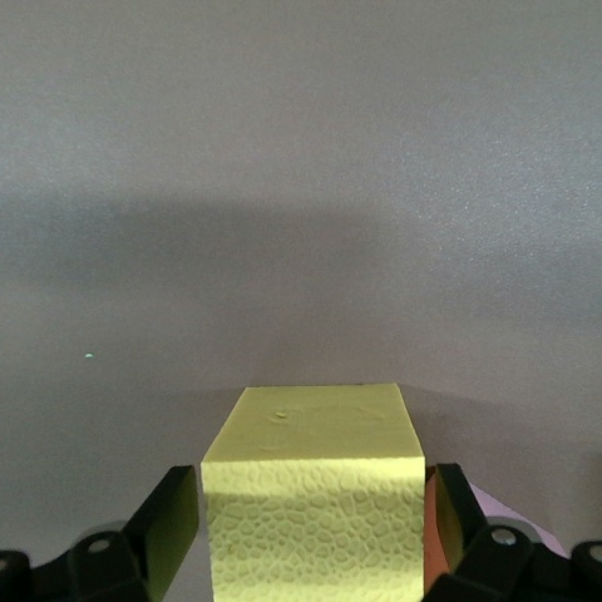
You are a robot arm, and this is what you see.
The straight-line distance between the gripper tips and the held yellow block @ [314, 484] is 3.7 centimetres.
